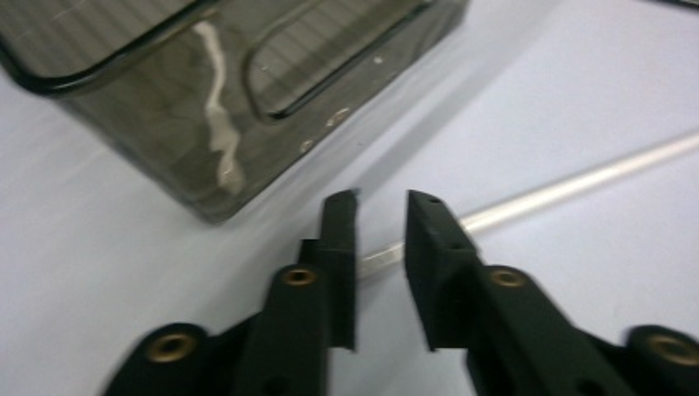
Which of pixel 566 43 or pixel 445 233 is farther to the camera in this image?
pixel 566 43

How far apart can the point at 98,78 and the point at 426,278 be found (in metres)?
0.077

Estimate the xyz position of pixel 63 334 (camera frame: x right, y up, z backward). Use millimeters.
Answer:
(-102, -49, -127)

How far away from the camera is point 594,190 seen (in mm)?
138

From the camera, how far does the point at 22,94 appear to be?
16.3cm

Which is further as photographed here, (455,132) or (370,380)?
(455,132)

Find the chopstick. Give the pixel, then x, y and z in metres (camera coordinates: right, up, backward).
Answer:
(569,188), at (0.086, 0.003, -0.138)

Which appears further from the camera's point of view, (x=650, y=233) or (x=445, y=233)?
(x=650, y=233)

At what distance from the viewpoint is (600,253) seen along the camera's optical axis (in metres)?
0.129

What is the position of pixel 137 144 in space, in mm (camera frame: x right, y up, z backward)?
(-50, 13, -84)

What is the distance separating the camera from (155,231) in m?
0.139

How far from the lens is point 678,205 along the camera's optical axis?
134 mm

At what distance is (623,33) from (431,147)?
10.9 cm

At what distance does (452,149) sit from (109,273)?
0.142 metres

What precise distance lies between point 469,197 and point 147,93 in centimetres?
11.2

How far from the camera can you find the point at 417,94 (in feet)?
0.511

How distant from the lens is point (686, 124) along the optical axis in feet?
0.478

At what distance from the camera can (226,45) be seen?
7.9 centimetres
